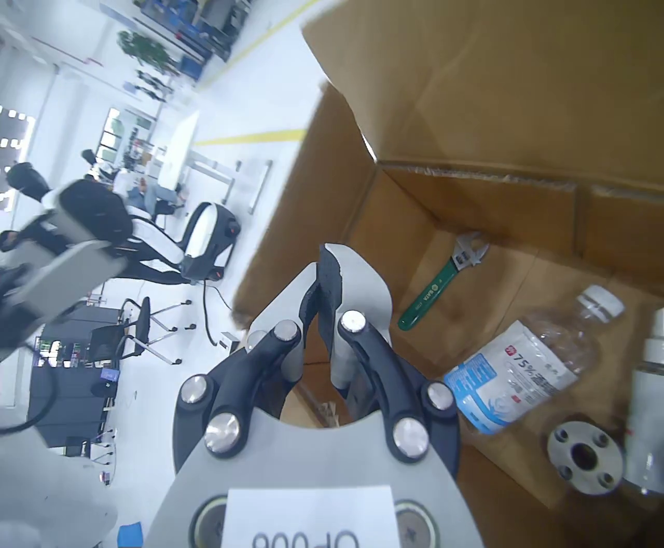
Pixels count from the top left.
To reach the potted plant, does the bottle need to go left or right, judging by the image?
left
hey, quick one: if someone slid the potted plant over to the bottle, would it be getting closer to the camera or farther from it?
closer
Which direction on screen, down or up, brings the potted plant to the bottle?
down
Hey, quick question: would the potted plant be narrow enough for the gripper if the fingers open to 10 inches? (yes/no)
no
